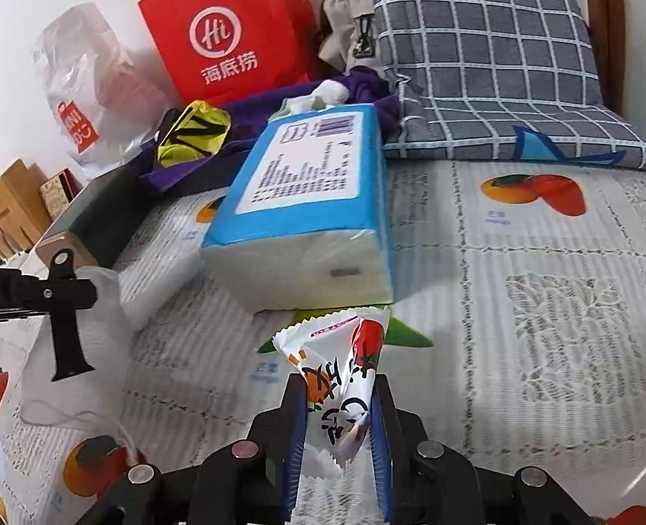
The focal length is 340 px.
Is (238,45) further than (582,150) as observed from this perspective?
Yes

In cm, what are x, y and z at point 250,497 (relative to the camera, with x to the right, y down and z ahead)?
(-1.6, 5.0, 6.0)

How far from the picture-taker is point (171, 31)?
0.407 metres

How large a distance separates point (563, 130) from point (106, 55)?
24.61 inches

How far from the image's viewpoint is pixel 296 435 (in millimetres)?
83

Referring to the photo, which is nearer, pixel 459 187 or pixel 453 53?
pixel 459 187

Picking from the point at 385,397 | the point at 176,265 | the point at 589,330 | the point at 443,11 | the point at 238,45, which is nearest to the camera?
the point at 385,397

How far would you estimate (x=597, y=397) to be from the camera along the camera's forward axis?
0.352 ft

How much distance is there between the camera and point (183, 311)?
21.6cm

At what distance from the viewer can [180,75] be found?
46.6cm

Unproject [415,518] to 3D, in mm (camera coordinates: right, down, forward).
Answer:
(20, 54, 56)

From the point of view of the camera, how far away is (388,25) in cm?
31.1

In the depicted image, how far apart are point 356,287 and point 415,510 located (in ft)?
0.400

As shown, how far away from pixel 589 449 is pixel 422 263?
5.33 inches

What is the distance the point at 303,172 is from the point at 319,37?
40.9 centimetres

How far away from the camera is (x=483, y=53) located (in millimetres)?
305

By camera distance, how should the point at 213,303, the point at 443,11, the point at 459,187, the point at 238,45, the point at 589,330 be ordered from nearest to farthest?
the point at 589,330 → the point at 213,303 → the point at 459,187 → the point at 443,11 → the point at 238,45

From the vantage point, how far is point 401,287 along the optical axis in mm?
184

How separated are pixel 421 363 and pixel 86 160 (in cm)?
66.3

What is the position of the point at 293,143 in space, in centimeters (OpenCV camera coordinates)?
(-2.0, -7.9, 21.7)

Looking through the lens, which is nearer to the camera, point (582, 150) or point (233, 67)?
point (582, 150)

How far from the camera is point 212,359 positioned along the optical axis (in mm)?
180
